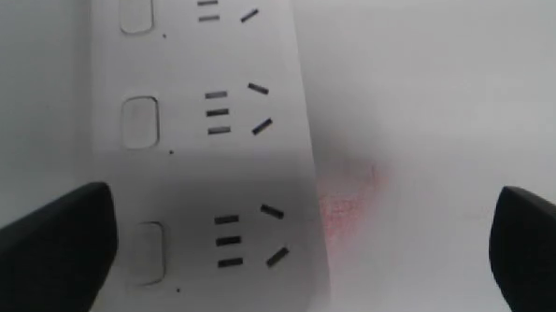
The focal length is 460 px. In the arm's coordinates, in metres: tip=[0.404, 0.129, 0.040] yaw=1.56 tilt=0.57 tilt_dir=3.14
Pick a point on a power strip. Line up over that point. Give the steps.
Power strip: pixel (244, 189)
Spot straight below the gripper: (301, 237)
Error right in the picture ≈ -0.019 m
Error up in the picture ≈ 0.015 m
Picture right, in the arm's axes = (cos(yaw), sin(yaw)) = (cos(1.56), sin(1.56)) = (0.011, 1.000)
Picture up, in the arm's axes = (-sin(yaw), cos(yaw)) = (-1.000, 0.011)
Move = error right * picture right + error up * picture up = -0.019 * (0.011, 1.000) + 0.015 * (-1.000, 0.011) = (-0.015, -0.019) m
New position = tip + move = (0.404, 0.129) + (-0.015, -0.019) = (0.389, 0.110) m
Distance to move = sqrt((-0.015)^2 + (-0.019)^2) = 0.024 m
Lined up before the move (within 0.02 m)? 0.024 >= 0.02, so no
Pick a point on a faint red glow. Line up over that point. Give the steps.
Faint red glow: pixel (346, 202)
Spot straight below the gripper: (301, 237)
Error right in the picture ≈ 0.019 m
Error up in the picture ≈ 0.012 m
Picture right, in the arm's axes = (cos(yaw), sin(yaw)) = (cos(1.56), sin(1.56)) = (0.011, 1.000)
Picture up, in the arm's axes = (-sin(yaw), cos(yaw)) = (-1.000, 0.011)
Move = error right * picture right + error up * picture up = 0.019 * (0.011, 1.000) + 0.012 * (-1.000, 0.011) = (-0.012, 0.019) m
New position = tip + move = (0.404, 0.129) + (-0.012, 0.019) = (0.392, 0.148) m
Distance to move = sqrt((-0.012)^2 + 0.019^2) = 0.022 m
Lined up before the move (within 0.02 m)? 0.022 >= 0.02, so no
